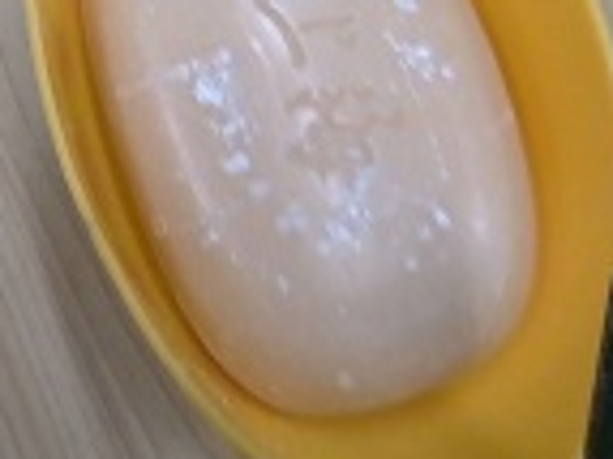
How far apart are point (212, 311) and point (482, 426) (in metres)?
0.041

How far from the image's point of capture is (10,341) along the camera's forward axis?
164mm

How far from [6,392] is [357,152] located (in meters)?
0.079

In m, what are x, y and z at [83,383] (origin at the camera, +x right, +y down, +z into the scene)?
(-0.040, 0.028, 0.164)

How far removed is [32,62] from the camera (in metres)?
0.175

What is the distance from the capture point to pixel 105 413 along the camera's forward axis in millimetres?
163

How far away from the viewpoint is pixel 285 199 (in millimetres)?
126

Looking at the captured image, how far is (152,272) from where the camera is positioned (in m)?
0.128

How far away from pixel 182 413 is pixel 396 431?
46 mm

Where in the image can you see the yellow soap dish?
(576, 190)

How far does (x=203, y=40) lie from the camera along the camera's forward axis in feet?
0.421

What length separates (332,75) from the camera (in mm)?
131

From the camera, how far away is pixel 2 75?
174 millimetres

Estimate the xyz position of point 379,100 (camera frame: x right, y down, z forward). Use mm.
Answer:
(9, -18, 132)
